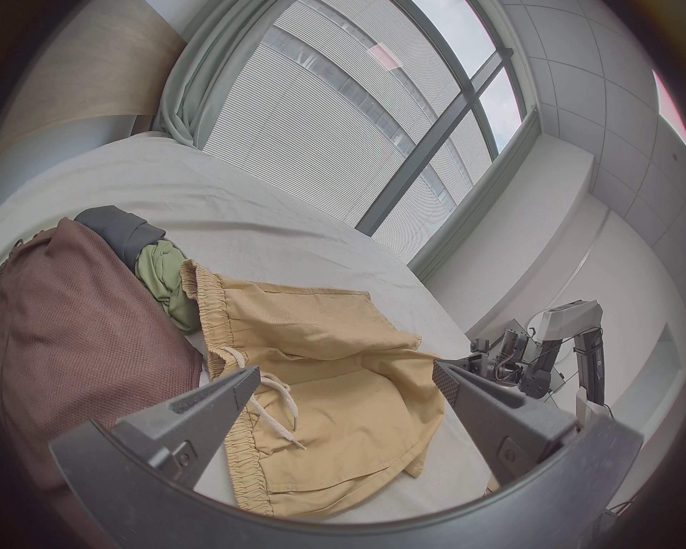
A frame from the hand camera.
Out of the surface at x=229, y=235 and the surface at x=458, y=240, which is closer in? Answer: Between the surface at x=229, y=235 and the surface at x=458, y=240, the one more in the foreground is the surface at x=229, y=235.
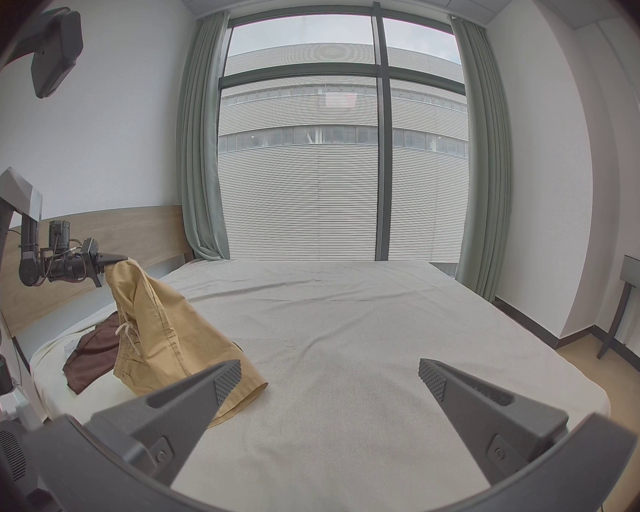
Out of the surface at x=207, y=372 and the surface at x=240, y=330, which is closer in? Answer: Between the surface at x=207, y=372 and the surface at x=240, y=330, the one more in the foreground is the surface at x=207, y=372.
